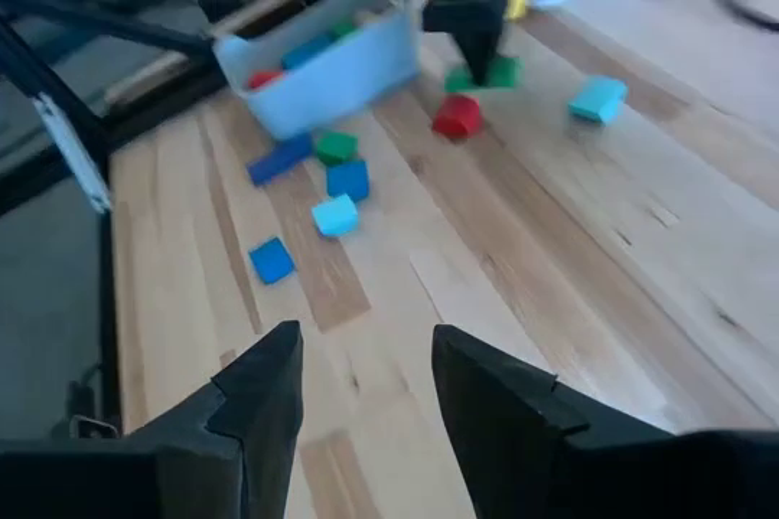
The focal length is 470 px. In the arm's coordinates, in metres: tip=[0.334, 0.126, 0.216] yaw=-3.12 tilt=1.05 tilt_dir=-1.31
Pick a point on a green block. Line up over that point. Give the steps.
Green block: pixel (338, 144)
Going straight down, the gripper lands at: (485, 501)
Gap right in the picture: about -0.073 m
Gap up in the picture: about 0.312 m
Picture right, in the arm's axes = (cos(yaw), sin(yaw)) = (cos(-3.12), sin(-3.12)) = (-1.000, -0.022)
Picture up, in the arm's axes = (-sin(yaw), cos(yaw)) = (0.022, -1.000)
Move = gap right * picture right + gap up * picture up = -0.073 * (-1.000, -0.022) + 0.312 * (0.022, -1.000) = (0.080, -0.310) m
Goal = tip + move = (0.334, 0.126) + (0.080, -0.310) = (0.414, -0.184) m
Length of the move = sqrt(0.080^2 + (-0.310)^2) = 0.320 m
Already lined up (within 0.02 m)? 0.320 >= 0.02, so no
